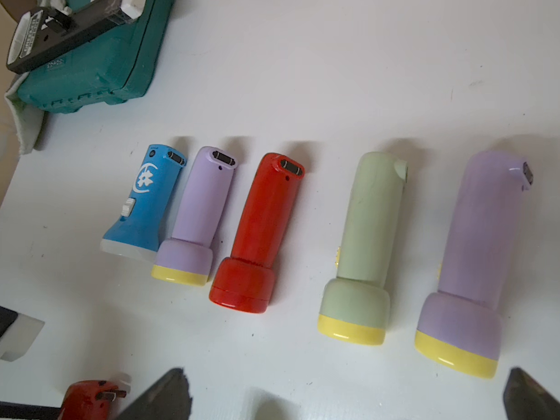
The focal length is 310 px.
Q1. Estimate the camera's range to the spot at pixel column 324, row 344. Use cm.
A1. That's 22.9 cm.

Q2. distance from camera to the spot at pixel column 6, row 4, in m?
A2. Its depth is about 0.649 m.

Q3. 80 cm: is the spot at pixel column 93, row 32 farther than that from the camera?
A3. No.

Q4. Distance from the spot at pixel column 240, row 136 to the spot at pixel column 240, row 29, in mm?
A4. Roughly 140 mm in a straight line.

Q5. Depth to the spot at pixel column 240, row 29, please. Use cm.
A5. Depth: 39.2 cm.

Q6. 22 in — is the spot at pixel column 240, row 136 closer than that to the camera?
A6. Yes.

